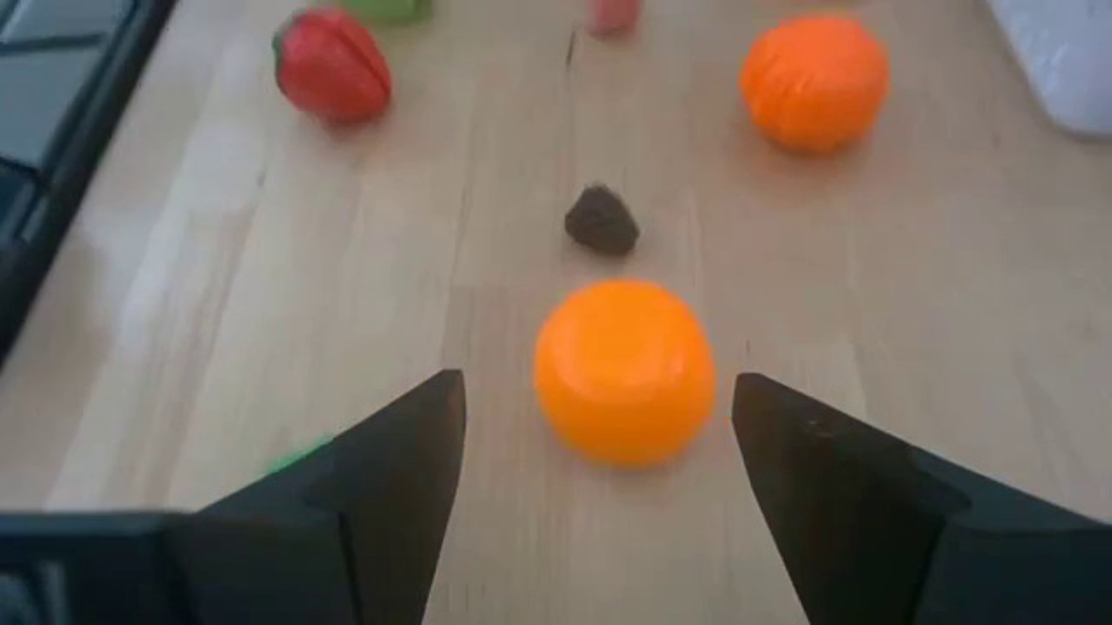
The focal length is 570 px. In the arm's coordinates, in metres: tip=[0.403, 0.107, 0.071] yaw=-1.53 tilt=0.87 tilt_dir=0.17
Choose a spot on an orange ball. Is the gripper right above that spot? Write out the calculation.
Orange ball: at (624, 372)
Where the gripper would land: (621, 460)
Offset right in the image ~ 0.003 m
Offset up in the image ~ 0.019 m
Image right, in the arm's axes = (cos(yaw), sin(yaw)) = (cos(-1.53), sin(-1.53)) = (0.041, -0.999)
Image up, in the arm's axes = (-sin(yaw), cos(yaw)) = (0.999, 0.041)
Move = offset right * image right + offset up * image up = 0.003 * (0.041, -0.999) + 0.019 * (0.999, 0.041) = (0.019, -0.002) m
New position = tip + move = (0.403, 0.107) + (0.019, -0.002) = (0.422, 0.105) m
Distance to move = sqrt(0.019**2 + (-0.002)**2) = 0.019 m
Lined up (within 0.02 m)? 0.019 < 0.02, so yes
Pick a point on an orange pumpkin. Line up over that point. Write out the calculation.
Orange pumpkin: at (814, 78)
Where the gripper would land: (621, 460)
Offset right in the image ~ 0.074 m
Offset up in the image ~ 0.128 m
Image right, in the arm's axes = (cos(yaw), sin(yaw)) = (cos(-1.53), sin(-1.53)) = (0.041, -0.999)
Image up, in the arm's axes = (-sin(yaw), cos(yaw)) = (0.999, 0.041)
Move = offset right * image right + offset up * image up = 0.074 * (0.041, -0.999) + 0.128 * (0.999, 0.041) = (0.131, -0.069) m
New position = tip + move = (0.403, 0.107) + (0.131, -0.069) = (0.534, 0.038) m
Distance to move = sqrt(0.131**2 + (-0.069)**2) = 0.148 m
Lined up already (within 0.02 m)? 0.148 >= 0.02, so no
